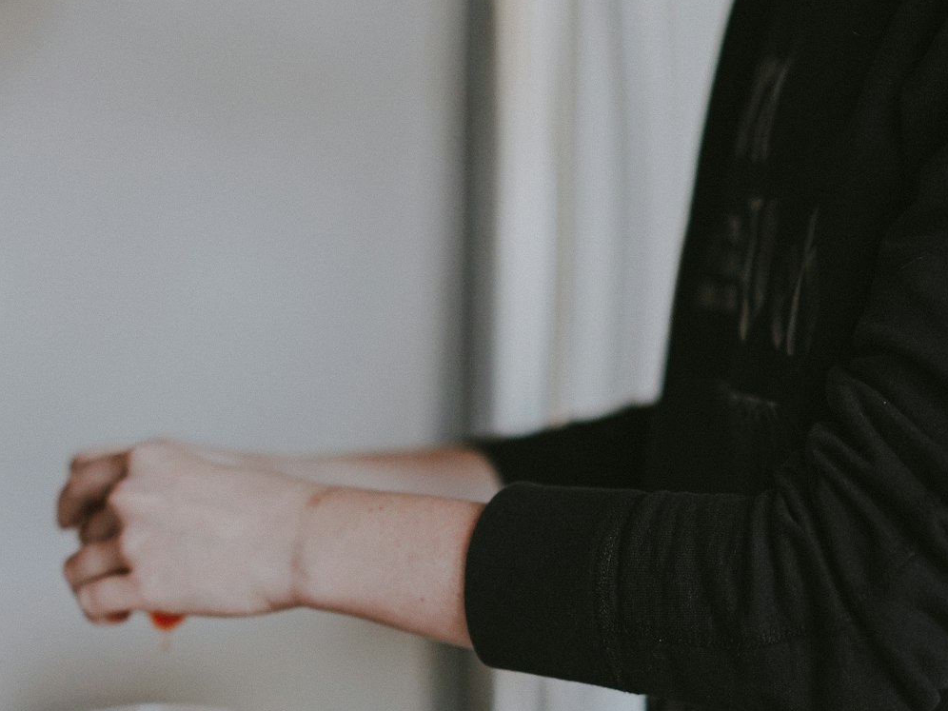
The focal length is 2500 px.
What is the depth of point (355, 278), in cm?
152.5
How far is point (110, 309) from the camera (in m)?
1.510
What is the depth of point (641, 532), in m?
1.039
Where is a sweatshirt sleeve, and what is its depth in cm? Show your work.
Location: (575, 451)
Edge pixels: (489, 463), (647, 440)
Size in pixels = sqrt((647 - 489)^2 + (463 - 440)^2) = 160 px
Actual size: about 8.7 cm
Distance = focal length * actual size / size in pixels = 2500 * 8.7 / 160 = 135.9 cm
